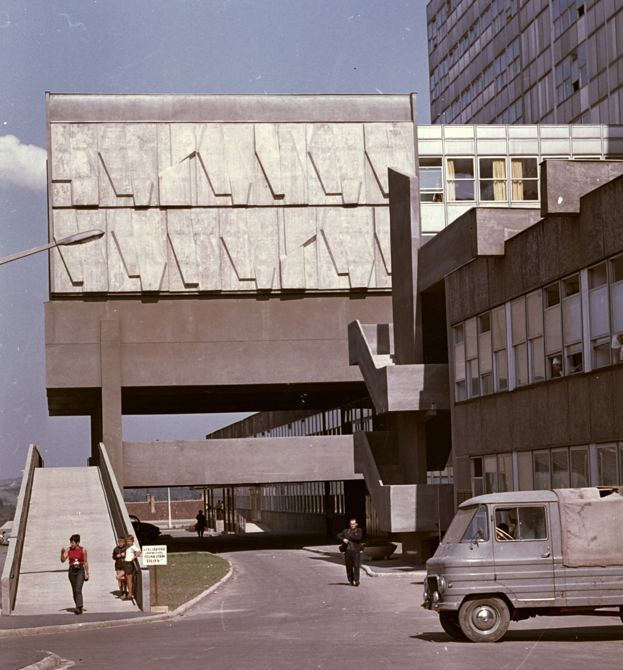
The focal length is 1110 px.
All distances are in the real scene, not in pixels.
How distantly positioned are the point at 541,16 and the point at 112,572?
2230 inches

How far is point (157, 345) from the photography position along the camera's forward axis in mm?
52245

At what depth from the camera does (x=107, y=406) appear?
168ft

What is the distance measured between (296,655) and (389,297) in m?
39.6

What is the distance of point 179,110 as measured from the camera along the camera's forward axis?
52863 mm

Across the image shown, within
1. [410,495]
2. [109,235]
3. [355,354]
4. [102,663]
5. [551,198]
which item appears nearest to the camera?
[102,663]

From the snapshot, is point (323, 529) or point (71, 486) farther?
point (323, 529)

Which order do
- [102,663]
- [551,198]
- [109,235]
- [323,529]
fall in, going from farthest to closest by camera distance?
[323,529] > [109,235] > [551,198] > [102,663]

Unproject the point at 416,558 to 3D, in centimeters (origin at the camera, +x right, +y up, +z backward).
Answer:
(358, -760, -3780)

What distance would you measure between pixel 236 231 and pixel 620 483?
31.7 m

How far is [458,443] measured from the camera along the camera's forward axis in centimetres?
3434

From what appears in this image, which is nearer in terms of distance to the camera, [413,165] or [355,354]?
[355,354]

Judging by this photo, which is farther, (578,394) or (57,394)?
(57,394)

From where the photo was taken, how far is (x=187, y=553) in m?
50.5

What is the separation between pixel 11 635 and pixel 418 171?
37385 mm

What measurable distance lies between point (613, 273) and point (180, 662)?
13.6 m

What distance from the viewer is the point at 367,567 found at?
35985 mm

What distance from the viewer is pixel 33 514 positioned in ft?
127

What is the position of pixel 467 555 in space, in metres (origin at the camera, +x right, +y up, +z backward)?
(2.37, -3.36, -16.93)

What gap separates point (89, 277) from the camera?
170 feet

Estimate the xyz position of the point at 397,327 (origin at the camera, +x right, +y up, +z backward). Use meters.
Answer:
(3.20, 0.29, -41.57)

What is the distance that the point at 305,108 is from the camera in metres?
53.6

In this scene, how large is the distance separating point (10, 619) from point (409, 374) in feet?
56.9
